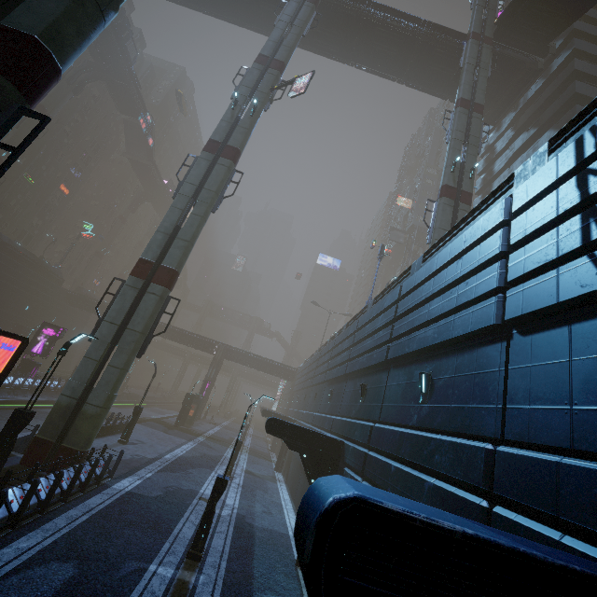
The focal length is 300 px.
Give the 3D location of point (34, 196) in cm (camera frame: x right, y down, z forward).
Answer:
(-4378, -1697, 4959)

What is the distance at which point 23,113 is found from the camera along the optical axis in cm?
560

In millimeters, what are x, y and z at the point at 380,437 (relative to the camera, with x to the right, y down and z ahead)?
(2745, 4659, 10039)

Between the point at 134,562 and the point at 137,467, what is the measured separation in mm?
9212

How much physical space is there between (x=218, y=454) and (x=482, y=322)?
27259 millimetres

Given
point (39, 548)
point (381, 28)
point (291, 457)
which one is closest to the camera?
point (39, 548)

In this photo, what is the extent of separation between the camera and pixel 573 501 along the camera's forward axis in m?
3.84

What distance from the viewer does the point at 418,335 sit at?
32.2 ft

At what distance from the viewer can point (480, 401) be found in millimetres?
6344

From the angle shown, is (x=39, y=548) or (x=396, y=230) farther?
(x=396, y=230)

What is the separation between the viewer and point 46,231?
5391 centimetres

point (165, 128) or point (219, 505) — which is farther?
point (165, 128)

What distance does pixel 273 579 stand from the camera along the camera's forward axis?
410 inches

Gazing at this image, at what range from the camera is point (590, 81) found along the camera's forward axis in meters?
25.4

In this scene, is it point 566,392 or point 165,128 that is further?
point 165,128

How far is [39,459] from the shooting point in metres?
12.3

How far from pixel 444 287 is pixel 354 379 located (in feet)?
27.3

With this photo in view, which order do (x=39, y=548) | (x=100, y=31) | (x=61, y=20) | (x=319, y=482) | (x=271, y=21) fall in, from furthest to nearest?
(x=271, y=21), (x=39, y=548), (x=100, y=31), (x=61, y=20), (x=319, y=482)

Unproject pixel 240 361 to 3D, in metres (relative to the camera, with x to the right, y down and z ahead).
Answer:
(-9.44, 10.20, 48.34)

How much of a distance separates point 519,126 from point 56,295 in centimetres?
6429

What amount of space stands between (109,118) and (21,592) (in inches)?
2826

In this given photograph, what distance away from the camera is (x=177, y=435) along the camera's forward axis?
98.0ft

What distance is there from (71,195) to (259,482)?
6241cm
